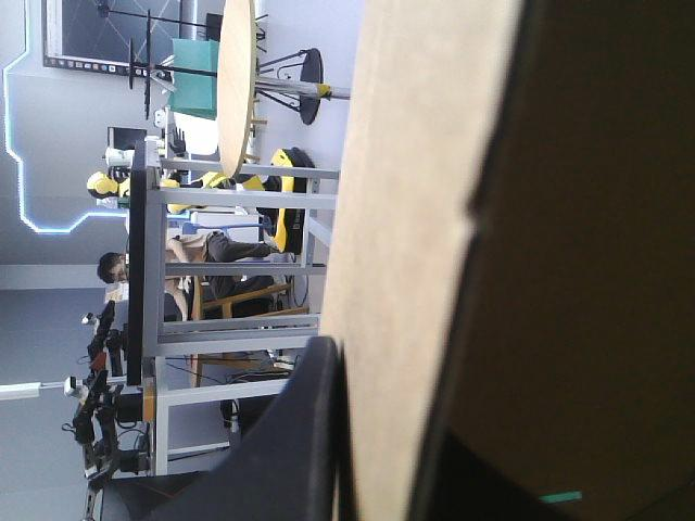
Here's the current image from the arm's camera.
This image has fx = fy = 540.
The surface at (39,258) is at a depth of 18.9 feet.
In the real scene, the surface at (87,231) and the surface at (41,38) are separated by 6.5 feet, point to point.
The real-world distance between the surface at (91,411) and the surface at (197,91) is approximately 10.0 feet.
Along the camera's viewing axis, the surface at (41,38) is 17.5 feet out.
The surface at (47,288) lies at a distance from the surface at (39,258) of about 1.1 feet.
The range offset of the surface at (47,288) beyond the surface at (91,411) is 10.0 feet.
